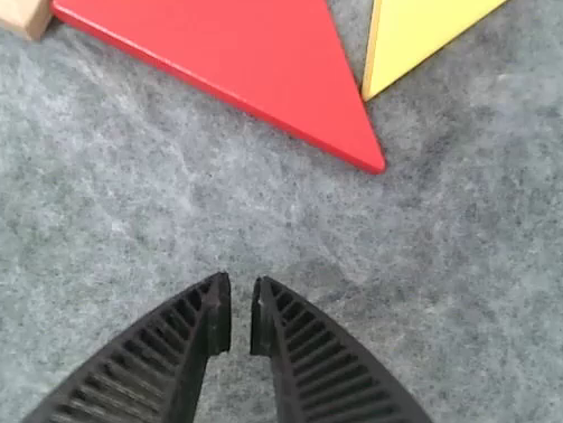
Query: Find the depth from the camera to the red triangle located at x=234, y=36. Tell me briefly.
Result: 13 centimetres.
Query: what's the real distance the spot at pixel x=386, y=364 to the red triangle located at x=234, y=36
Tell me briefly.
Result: Estimated: 9 centimetres.
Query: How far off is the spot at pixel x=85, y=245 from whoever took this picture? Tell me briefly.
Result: The spot at pixel x=85, y=245 sits about 13 centimetres away.
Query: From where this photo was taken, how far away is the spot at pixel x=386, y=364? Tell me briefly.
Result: Looks like 14 centimetres.
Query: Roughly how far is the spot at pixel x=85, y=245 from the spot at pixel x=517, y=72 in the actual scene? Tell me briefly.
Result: ~13 centimetres
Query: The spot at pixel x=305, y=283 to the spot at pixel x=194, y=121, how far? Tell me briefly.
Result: Just about 5 centimetres.
